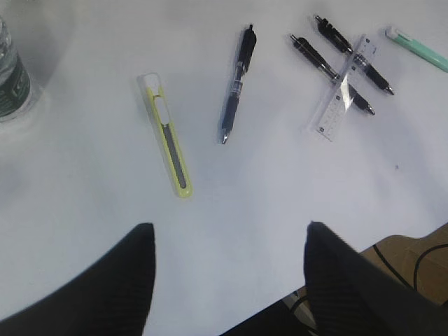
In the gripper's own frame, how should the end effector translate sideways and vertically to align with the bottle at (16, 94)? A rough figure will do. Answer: Go 16 centimeters to the left and 2 centimeters up.
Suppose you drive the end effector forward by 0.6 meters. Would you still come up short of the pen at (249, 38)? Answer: no
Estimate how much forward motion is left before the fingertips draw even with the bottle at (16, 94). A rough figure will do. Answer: 16 centimeters along the approach axis.
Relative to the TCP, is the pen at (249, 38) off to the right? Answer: yes
